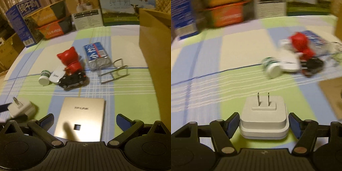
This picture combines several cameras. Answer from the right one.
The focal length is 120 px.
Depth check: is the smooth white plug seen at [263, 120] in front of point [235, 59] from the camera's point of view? Yes.
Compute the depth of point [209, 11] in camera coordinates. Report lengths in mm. 340mm.
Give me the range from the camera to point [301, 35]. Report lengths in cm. 24.0cm.
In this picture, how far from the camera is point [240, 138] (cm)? 16.5cm.
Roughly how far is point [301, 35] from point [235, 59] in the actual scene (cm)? 15.8cm.
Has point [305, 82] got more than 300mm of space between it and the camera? No.
